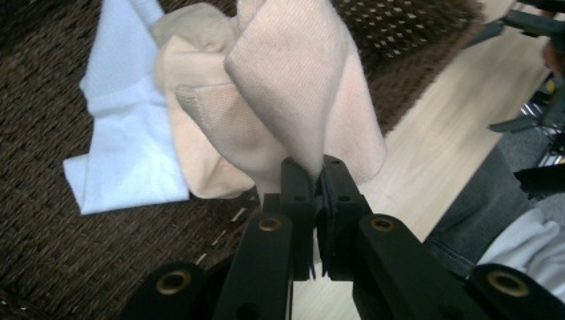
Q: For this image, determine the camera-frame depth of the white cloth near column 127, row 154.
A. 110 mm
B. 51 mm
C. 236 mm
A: C. 236 mm
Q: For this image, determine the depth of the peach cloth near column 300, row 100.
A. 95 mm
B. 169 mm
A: A. 95 mm
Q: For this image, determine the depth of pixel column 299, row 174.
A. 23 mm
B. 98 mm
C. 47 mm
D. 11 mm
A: B. 98 mm
